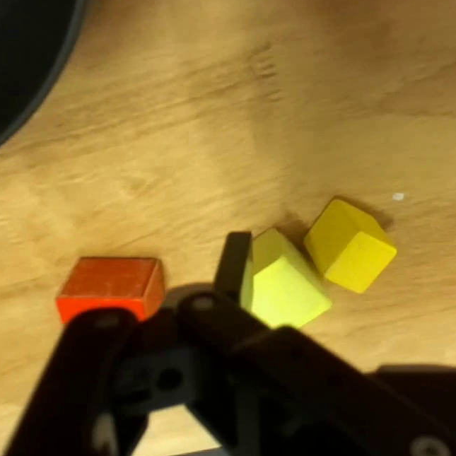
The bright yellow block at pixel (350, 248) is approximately 0.035 metres in width.
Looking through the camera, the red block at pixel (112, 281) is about 0.224 metres away.
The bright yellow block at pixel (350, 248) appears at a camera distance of 0.211 metres.
